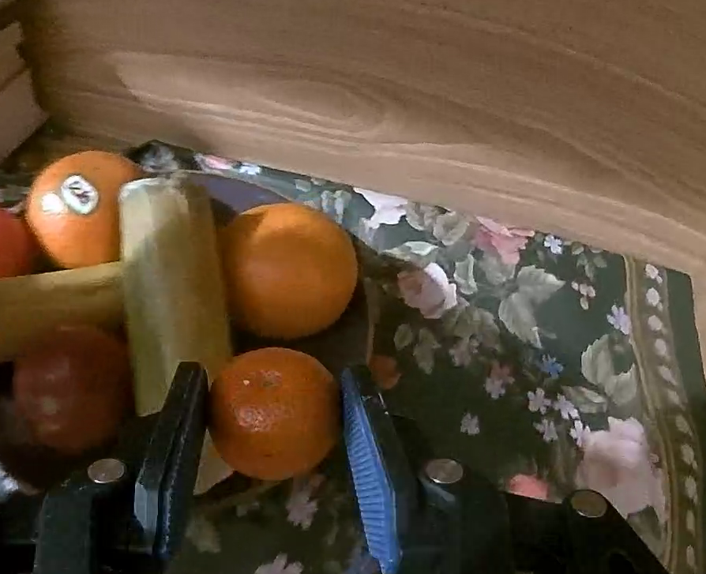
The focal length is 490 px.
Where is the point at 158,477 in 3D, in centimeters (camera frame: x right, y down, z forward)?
(-3.2, 3.3, 7.3)

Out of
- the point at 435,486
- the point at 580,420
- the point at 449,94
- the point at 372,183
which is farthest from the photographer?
the point at 372,183

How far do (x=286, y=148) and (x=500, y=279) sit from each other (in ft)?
0.509

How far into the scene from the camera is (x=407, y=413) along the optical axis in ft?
0.663

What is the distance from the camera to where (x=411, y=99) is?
10.28 inches

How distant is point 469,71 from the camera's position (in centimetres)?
24.1

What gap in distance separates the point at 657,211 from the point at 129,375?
30.5cm

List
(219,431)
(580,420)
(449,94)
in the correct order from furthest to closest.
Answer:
(449,94) → (580,420) → (219,431)

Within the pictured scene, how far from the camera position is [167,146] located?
28.5cm

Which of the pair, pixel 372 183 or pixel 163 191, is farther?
pixel 372 183

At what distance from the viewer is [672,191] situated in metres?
0.254

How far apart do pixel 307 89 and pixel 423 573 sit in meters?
0.262

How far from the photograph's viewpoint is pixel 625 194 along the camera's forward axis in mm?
266

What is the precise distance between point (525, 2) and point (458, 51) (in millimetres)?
47

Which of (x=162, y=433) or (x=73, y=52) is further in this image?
(x=73, y=52)

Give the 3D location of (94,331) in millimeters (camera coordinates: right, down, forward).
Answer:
(-86, 16, 148)

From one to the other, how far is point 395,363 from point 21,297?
162mm

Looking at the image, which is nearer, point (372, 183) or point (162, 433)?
point (162, 433)

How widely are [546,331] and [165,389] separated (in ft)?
0.664

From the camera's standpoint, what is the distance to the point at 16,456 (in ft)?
0.457

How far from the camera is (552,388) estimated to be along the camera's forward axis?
0.752 feet

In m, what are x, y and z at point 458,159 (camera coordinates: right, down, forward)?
(0.065, -0.075, 0.283)

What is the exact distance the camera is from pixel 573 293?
0.269m
